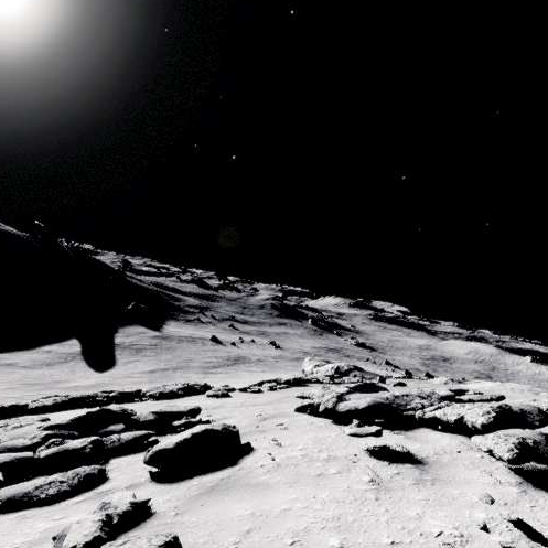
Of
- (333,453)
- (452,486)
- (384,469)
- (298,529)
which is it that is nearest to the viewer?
(298,529)

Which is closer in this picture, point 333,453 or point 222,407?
point 333,453

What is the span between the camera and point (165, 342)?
58.4 m

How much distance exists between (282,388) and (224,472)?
12.0 metres

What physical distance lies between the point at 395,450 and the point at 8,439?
639 centimetres

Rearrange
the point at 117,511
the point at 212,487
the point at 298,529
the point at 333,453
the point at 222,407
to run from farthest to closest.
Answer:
the point at 222,407, the point at 333,453, the point at 212,487, the point at 117,511, the point at 298,529

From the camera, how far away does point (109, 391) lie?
609 inches

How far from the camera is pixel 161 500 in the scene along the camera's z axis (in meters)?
3.23

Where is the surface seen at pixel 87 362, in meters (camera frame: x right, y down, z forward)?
(-22.75, 11.29, 43.47)

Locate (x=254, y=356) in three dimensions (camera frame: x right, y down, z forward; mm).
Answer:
(-3144, 14184, 57187)

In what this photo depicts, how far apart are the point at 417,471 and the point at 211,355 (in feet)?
169

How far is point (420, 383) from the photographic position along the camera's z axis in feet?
76.6

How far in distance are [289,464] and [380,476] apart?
3.30ft

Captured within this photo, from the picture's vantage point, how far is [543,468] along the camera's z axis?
356 centimetres

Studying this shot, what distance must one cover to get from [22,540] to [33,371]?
140ft

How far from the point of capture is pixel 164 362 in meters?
46.0

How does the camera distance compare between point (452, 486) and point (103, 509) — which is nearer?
point (103, 509)

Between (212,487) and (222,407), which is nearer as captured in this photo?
(212,487)

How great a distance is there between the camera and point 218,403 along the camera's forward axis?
10.8m

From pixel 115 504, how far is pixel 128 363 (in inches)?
1799

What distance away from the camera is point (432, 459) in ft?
12.9

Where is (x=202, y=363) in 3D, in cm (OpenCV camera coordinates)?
(-959, 1257, 4726)

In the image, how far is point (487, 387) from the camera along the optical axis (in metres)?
21.5
